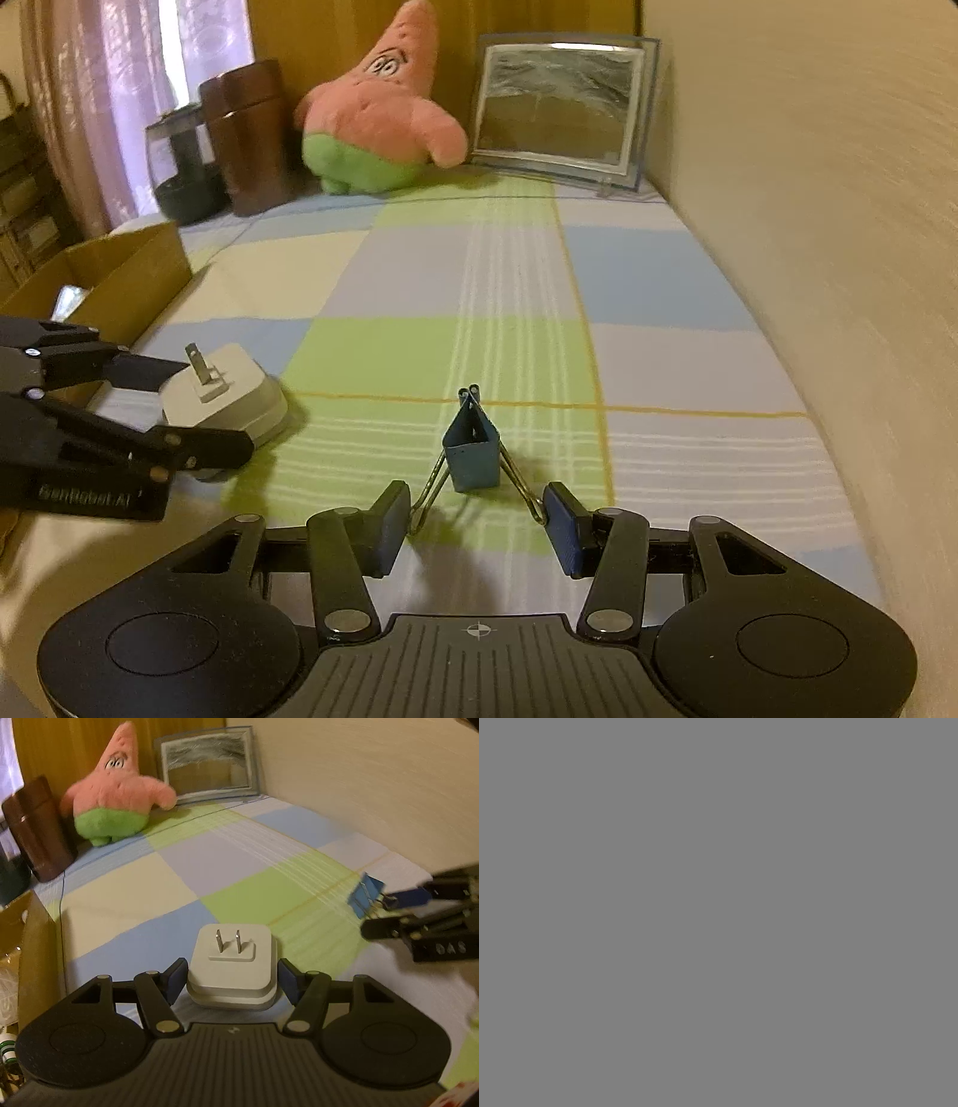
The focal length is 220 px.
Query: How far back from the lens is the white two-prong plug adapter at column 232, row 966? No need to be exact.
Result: 135 mm
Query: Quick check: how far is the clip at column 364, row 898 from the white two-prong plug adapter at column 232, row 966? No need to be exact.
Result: 137 mm
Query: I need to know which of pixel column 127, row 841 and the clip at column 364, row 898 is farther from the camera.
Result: Pixel column 127, row 841
